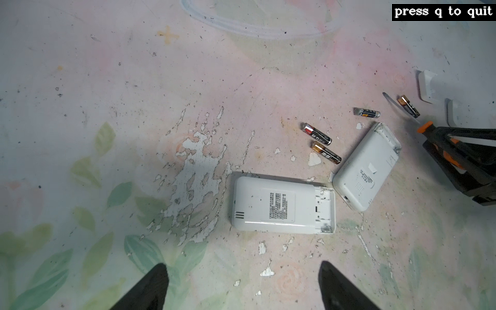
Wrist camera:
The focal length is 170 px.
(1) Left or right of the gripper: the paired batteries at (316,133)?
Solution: right
